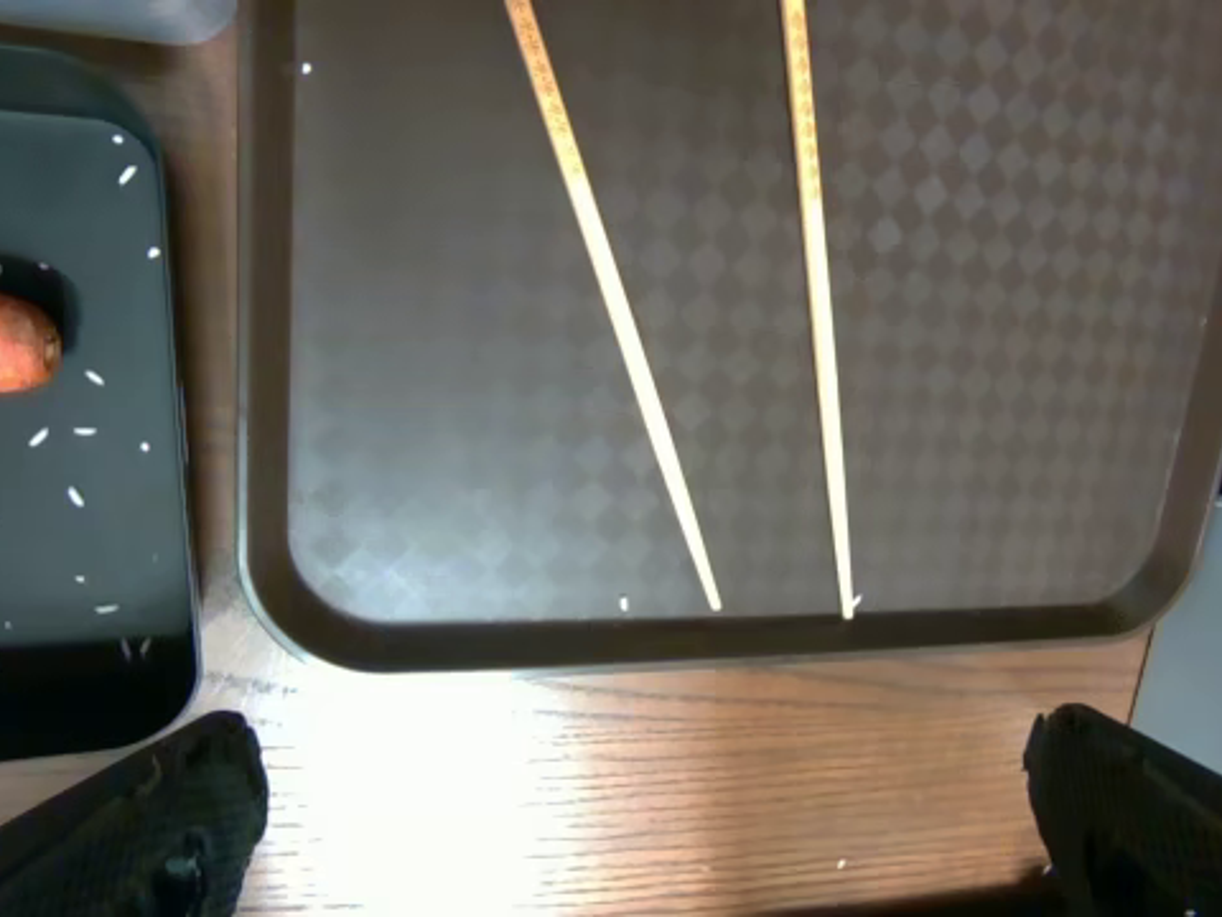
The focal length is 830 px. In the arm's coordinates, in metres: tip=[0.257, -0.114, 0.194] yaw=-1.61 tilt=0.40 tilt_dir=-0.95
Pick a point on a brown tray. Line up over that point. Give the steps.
Brown tray: pixel (1060, 136)
Spot straight below the gripper: (449, 439)
Error right in the picture ≈ 0.240 m
Error up in the picture ≈ 0.110 m
Picture right, in the arm's axes = (cos(yaw), sin(yaw)) = (cos(-1.61), sin(-1.61)) = (-0.039, -0.999)
Picture up, in the arm's axes = (-sin(yaw), cos(yaw)) = (0.999, -0.039)
Move = error right × picture right + error up × picture up = 0.240 × (-0.039, -0.999) + 0.110 × (0.999, -0.039) = (0.101, -0.244) m
New position = tip + move = (0.257, -0.114) + (0.101, -0.244) = (0.358, -0.358) m
Distance to move = √(0.101² + (-0.244)²) = 0.264 m
Lined up to begin with (within 0.02 m)? 0.264 ≥ 0.02, so no
